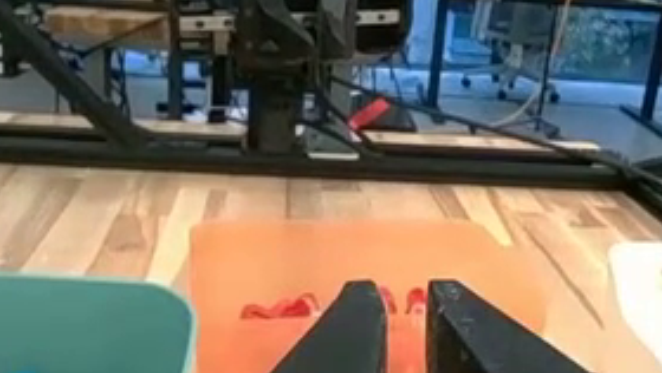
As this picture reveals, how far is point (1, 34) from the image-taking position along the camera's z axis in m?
0.701

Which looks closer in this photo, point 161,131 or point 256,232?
point 256,232

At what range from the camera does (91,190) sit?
69.5 cm

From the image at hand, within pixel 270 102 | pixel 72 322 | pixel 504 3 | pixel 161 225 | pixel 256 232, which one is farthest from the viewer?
pixel 504 3

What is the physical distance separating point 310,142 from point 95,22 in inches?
43.83

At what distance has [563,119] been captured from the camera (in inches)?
169.59

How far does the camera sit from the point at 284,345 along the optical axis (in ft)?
1.184

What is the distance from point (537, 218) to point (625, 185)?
0.471 feet

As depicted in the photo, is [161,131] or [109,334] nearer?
[109,334]

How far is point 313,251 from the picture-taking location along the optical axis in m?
0.479

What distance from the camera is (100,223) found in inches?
24.40

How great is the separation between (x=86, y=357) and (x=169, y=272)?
18.7cm

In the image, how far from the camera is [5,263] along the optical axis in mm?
544

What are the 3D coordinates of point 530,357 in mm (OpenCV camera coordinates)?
(21, 18, 80)

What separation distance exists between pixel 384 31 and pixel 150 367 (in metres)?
0.347

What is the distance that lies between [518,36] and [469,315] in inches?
177.00

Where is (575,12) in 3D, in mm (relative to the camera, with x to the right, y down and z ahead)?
(1469, -1041, 4571)

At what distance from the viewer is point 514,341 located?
0.084m

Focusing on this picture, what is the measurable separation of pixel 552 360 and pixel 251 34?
500 mm

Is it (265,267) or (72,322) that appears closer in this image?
(72,322)

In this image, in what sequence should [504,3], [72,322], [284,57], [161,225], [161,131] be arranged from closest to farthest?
1. [72,322]
2. [284,57]
3. [161,225]
4. [161,131]
5. [504,3]

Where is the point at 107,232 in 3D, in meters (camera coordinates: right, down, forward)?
(-0.174, 0.036, 0.605)

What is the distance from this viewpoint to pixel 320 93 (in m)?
0.739
